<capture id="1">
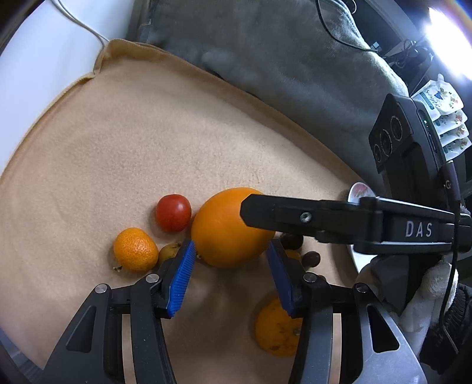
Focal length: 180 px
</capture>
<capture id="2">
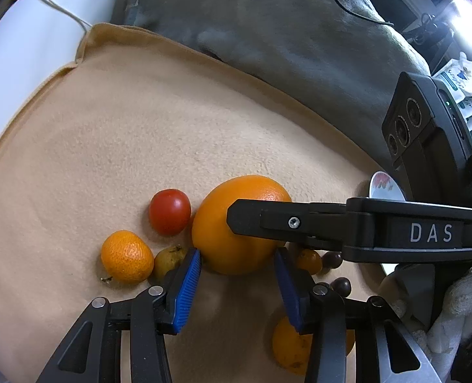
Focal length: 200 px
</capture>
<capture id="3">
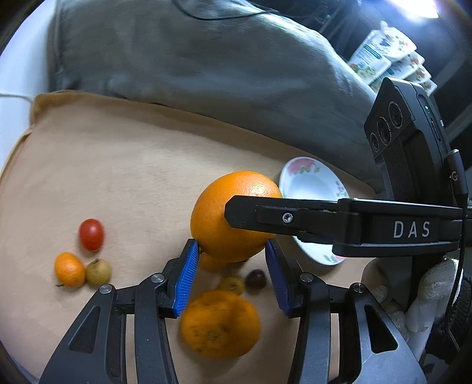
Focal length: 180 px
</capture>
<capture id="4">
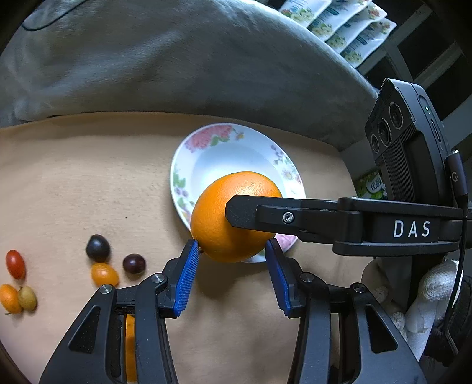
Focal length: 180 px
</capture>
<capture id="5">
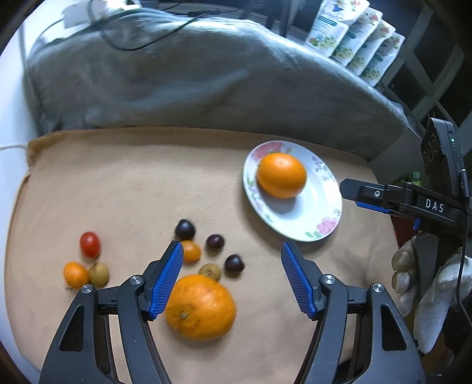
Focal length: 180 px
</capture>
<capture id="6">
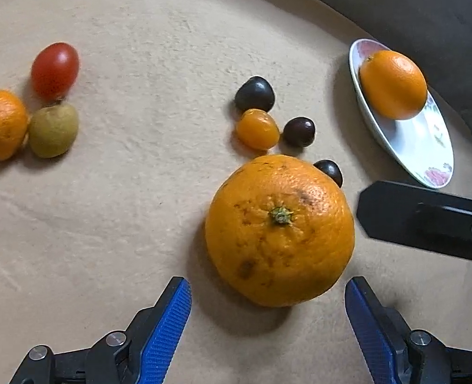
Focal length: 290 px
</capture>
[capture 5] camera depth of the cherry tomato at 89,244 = 16.5 centimetres.
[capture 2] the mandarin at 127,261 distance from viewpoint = 10.0 centimetres.
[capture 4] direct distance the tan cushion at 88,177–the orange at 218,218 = 16.9 centimetres.
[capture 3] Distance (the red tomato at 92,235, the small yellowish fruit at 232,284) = 15.2 centimetres.
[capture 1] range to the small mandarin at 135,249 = 11.2 centimetres.
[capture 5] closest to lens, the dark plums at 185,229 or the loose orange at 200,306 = The loose orange.
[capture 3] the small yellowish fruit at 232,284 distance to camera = 17.4 centimetres.
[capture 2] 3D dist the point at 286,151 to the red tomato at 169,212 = 15.2 centimetres.
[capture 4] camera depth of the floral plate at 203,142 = 21.8 centimetres.
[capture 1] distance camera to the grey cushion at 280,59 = 17.2 centimetres.
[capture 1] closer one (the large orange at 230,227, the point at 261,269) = The large orange at 230,227.
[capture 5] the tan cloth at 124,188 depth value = 23.1 centimetres.
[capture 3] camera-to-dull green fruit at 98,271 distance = 12.6 centimetres.
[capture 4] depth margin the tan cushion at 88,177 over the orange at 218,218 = 4.7 centimetres.
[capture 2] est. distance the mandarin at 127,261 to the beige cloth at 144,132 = 11.7 centimetres.
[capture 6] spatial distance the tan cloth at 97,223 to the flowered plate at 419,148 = 31.9 centimetres.
